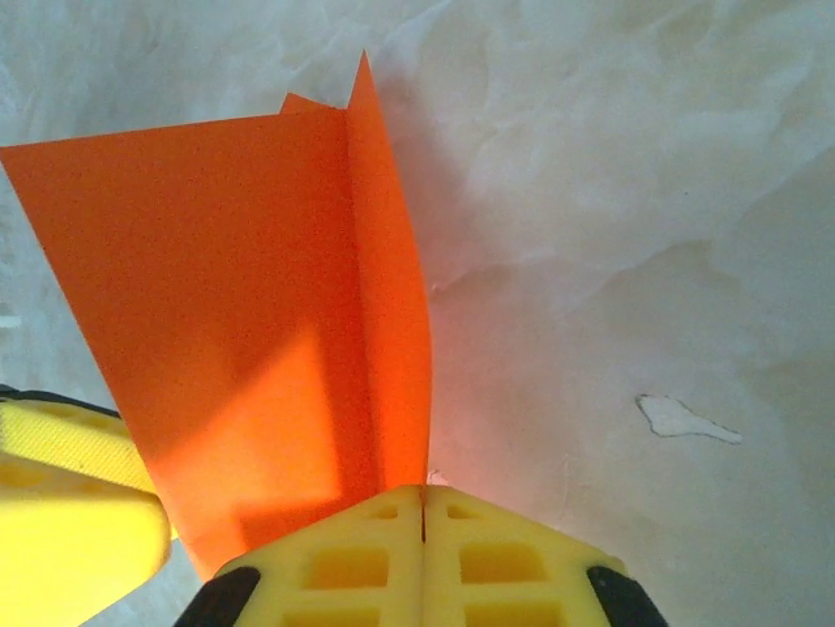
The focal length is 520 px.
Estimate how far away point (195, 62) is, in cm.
18.2
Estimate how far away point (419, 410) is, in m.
0.117
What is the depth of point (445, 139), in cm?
11.8
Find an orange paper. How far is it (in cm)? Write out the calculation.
Location: (232, 257)
Opposite edges: (97, 364), (421, 279)
Size in pixels = sqrt((421 - 97)^2 + (364 - 279)^2) = 335 px
Real size: about 6.7 cm
Distance from the camera = focal length * real size / size in pixels = 520 * 6.7 / 335 = 10.4 cm
